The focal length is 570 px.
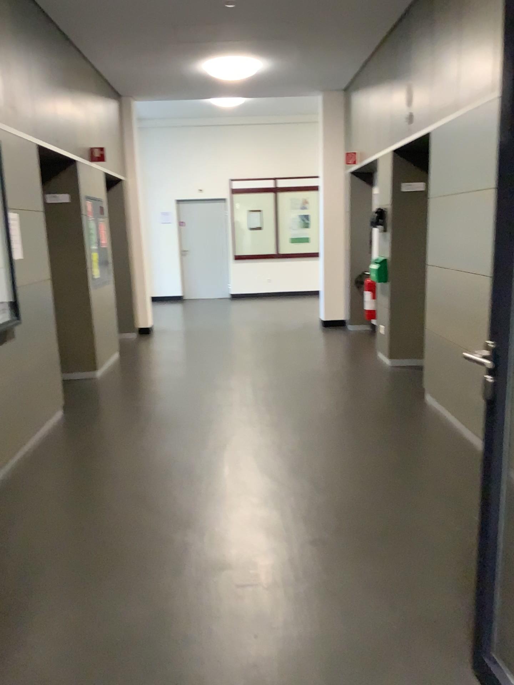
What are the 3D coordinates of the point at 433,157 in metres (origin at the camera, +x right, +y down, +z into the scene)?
(1.27, -1.32, 4.13)

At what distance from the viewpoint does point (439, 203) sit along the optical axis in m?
4.16

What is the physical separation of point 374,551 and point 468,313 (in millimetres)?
1728

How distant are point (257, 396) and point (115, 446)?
1431mm

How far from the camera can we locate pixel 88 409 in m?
4.61

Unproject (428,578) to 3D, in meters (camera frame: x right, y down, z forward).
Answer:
(0.69, 0.97, 2.33)

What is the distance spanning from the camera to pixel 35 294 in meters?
4.04

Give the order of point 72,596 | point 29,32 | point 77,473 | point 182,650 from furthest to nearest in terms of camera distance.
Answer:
1. point 29,32
2. point 77,473
3. point 72,596
4. point 182,650

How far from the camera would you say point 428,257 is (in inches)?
174

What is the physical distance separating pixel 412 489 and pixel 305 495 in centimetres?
58

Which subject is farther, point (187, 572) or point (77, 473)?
point (77, 473)

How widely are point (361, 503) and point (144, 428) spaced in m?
1.84

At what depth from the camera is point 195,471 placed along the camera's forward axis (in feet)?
11.2

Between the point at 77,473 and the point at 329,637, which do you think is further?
the point at 77,473

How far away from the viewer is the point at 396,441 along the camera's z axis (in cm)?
378

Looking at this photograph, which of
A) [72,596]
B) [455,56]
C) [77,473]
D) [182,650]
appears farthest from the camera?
[455,56]

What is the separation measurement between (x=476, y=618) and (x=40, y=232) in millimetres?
3608

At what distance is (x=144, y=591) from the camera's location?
2285 mm

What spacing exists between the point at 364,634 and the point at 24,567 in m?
1.47

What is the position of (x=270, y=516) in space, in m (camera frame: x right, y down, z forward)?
(0.06, 0.88, 2.85)

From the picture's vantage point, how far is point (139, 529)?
2752mm

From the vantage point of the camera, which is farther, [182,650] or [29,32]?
[29,32]

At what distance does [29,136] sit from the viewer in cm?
416
